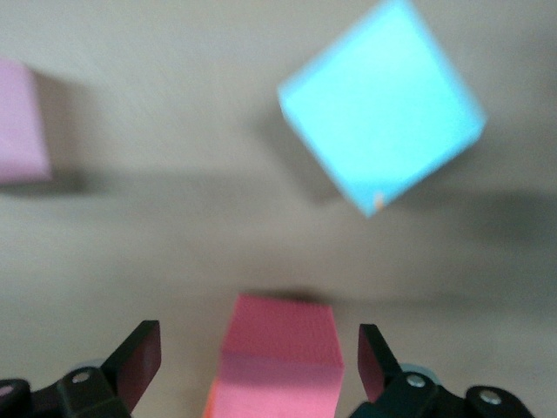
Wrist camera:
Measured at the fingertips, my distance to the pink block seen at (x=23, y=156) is 0.159 metres.
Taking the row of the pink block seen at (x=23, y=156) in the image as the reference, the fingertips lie below it.
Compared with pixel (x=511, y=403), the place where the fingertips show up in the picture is higher.
